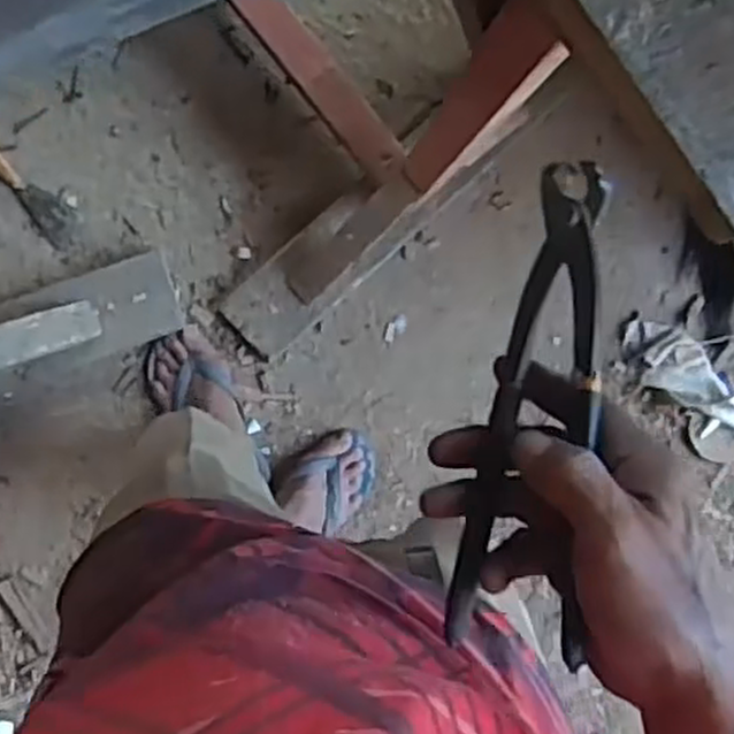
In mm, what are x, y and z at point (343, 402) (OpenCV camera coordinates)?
(-35, 52, 1319)

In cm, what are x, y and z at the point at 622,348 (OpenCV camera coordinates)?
(37.6, -2.6, 136.2)

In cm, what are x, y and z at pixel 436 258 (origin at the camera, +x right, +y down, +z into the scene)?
(10.0, -15.5, 133.7)

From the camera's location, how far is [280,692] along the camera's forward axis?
0.324 m

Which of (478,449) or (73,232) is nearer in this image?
(478,449)

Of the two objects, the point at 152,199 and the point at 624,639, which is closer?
the point at 624,639

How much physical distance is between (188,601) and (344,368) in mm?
897

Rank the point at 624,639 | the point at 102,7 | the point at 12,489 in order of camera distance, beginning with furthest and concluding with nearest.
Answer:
1. the point at 12,489
2. the point at 102,7
3. the point at 624,639

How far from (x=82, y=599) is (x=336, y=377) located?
74.9cm

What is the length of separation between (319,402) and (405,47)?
518mm

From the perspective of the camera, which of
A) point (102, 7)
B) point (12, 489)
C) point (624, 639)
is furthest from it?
point (12, 489)

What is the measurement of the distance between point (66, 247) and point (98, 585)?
0.791 metres

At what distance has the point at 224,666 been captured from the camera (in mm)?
347

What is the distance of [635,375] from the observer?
1.356 metres

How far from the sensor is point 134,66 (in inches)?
50.25

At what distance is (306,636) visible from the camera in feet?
1.247

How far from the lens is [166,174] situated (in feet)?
4.252

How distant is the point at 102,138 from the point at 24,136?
0.348 ft

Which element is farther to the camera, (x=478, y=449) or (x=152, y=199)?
(x=152, y=199)

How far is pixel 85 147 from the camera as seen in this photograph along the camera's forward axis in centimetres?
127.6

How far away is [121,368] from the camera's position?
4.168ft

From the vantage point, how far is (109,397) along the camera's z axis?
50.07 inches

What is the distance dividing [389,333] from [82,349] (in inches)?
17.09
